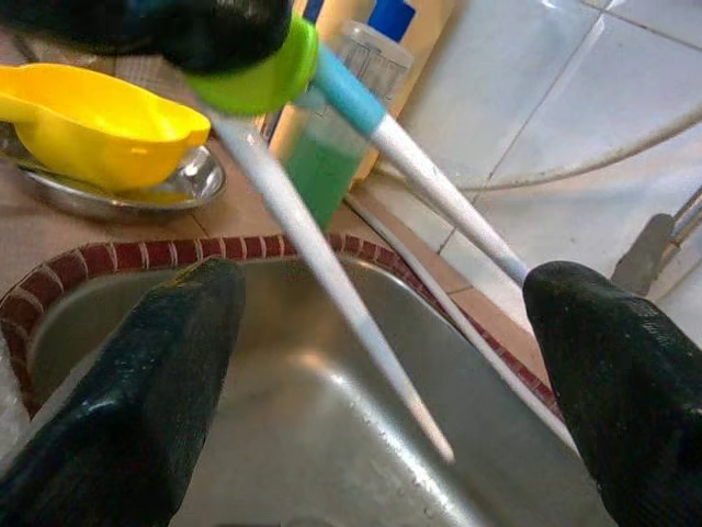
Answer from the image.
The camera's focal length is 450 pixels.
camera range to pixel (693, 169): 35.0 centimetres
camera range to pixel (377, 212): 52.3 centimetres
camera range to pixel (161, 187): 32.7 centimetres
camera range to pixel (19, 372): 16.9 centimetres
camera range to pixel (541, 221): 42.7 centimetres
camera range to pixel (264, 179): 9.4 centimetres
